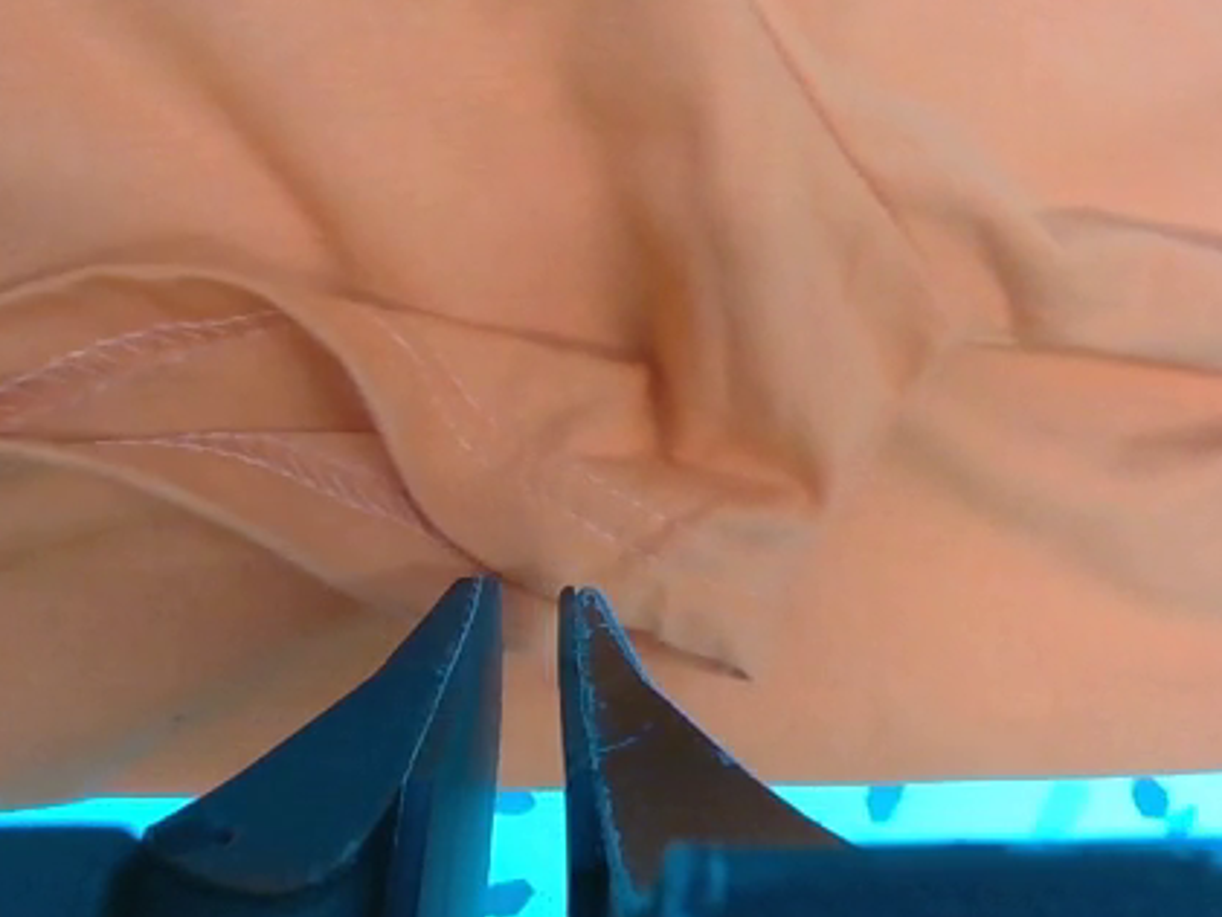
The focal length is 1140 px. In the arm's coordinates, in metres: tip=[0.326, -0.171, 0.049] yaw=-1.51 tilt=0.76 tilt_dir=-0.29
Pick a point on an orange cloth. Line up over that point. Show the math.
Orange cloth: pixel (851, 190)
Going straight down, the gripper lands at: (493, 568)
Offset right in the picture ≈ 0.060 m
Offset up in the picture ≈ 0.056 m
Picture right, in the arm's axes = (cos(yaw), sin(yaw)) = (cos(-1.51), sin(-1.51)) = (0.061, -0.998)
Picture up, in the arm's axes = (-sin(yaw), cos(yaw)) = (0.998, 0.061)
Move = offset right × picture right + offset up × picture up = 0.060 × (0.061, -0.998) + 0.056 × (0.998, 0.061) = (0.060, -0.056) m
Goal = tip + move = (0.326, -0.171) + (0.060, -0.056) = (0.386, -0.227) m
Distance to move = √(0.060² + (-0.056)²) = 0.082 m
Lined up to begin with (within 0.02 m)? 0.082 ≥ 0.02, so no
